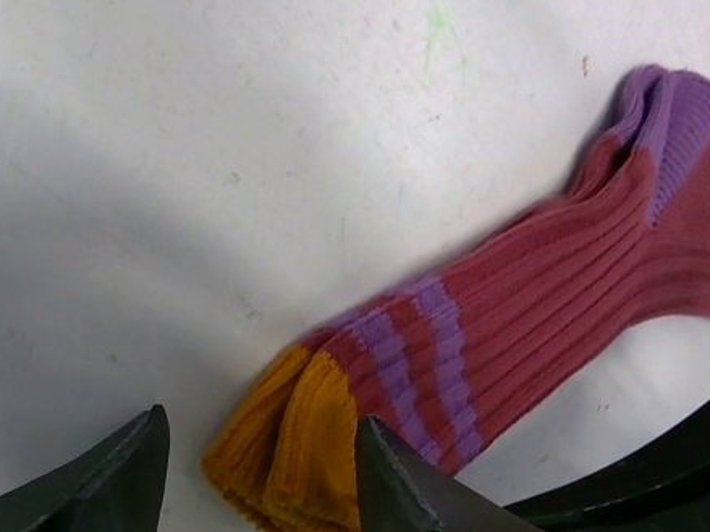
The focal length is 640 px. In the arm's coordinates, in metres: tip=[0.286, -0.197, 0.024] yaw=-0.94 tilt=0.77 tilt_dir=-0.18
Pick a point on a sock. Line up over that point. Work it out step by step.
Sock: at (238, 463)
Where the gripper would land: (225, 400)
Error right in the image ≈ 0.000 m
Error up in the image ≈ -0.016 m
Image right, in the arm's axes = (cos(yaw), sin(yaw)) = (cos(-0.94), sin(-0.94)) = (0.590, -0.808)
Image up, in the arm's axes = (-sin(yaw), cos(yaw)) = (0.808, 0.590)
Move = error right × image right + error up × image up = 0.000 × (0.590, -0.808) + (-0.016) × (0.808, 0.590) = (-0.013, -0.009) m
New position = tip + move = (0.286, -0.197) + (-0.013, -0.009) = (0.273, -0.206) m
Distance to move = √((-0.013)² + (-0.009)²) = 0.016 m
Already lined up (within 0.02 m)? 0.016 < 0.02, so yes
